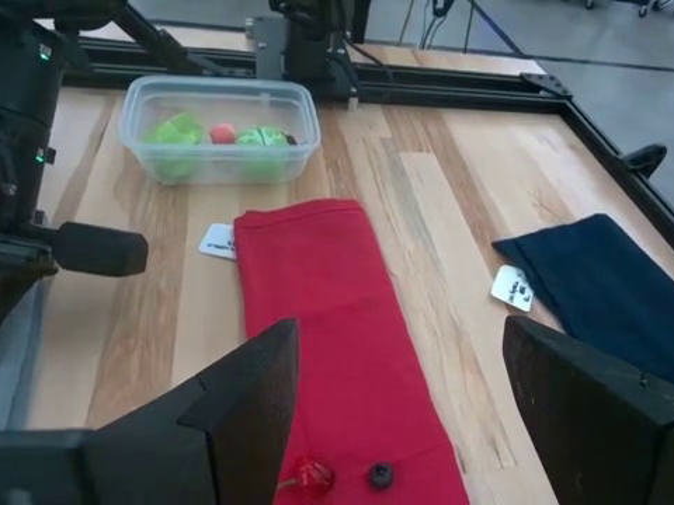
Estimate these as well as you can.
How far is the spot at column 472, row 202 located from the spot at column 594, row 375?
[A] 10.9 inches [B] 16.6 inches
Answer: B
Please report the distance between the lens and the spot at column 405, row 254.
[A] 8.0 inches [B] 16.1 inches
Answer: B
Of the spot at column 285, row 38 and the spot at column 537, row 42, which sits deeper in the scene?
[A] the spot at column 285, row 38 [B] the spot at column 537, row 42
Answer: B
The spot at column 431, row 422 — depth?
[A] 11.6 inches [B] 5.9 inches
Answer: A
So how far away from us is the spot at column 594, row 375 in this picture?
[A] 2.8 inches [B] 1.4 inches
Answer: A
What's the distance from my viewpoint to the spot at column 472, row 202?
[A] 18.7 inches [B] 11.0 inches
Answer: A
